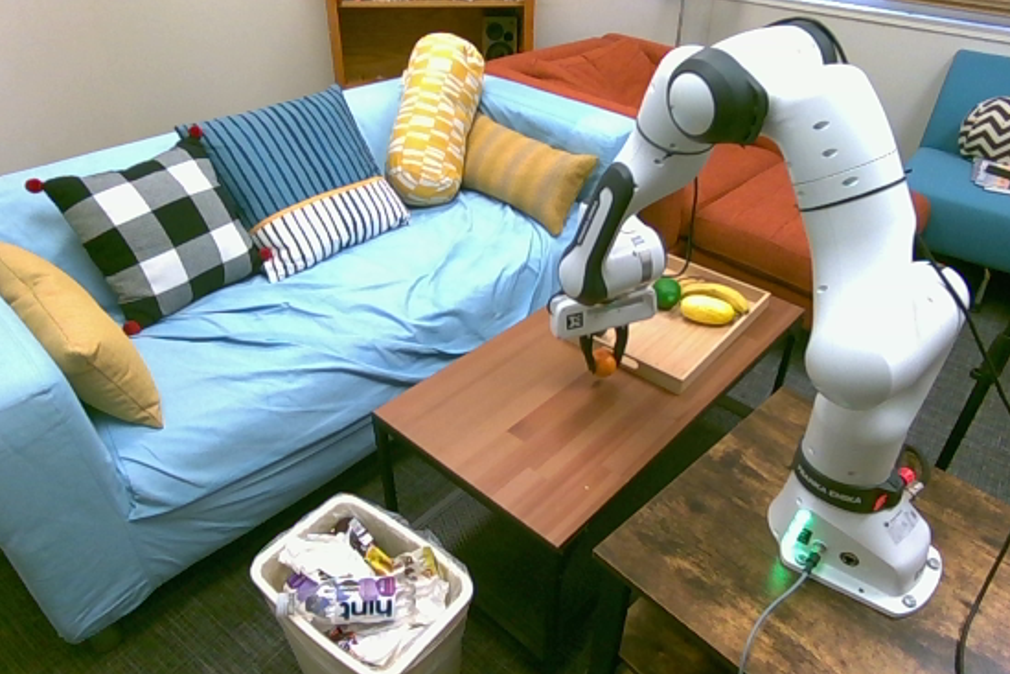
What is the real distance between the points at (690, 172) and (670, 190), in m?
0.04
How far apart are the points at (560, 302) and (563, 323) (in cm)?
3.8
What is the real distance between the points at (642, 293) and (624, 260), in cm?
20.3
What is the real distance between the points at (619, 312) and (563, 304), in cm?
11.1
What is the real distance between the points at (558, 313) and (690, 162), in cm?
39.9
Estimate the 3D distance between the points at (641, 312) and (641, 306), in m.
0.01
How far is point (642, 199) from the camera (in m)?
1.00
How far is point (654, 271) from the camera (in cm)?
115.6
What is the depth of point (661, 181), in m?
0.99
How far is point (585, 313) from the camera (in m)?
1.30
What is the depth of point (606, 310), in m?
1.31
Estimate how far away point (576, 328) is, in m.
1.31
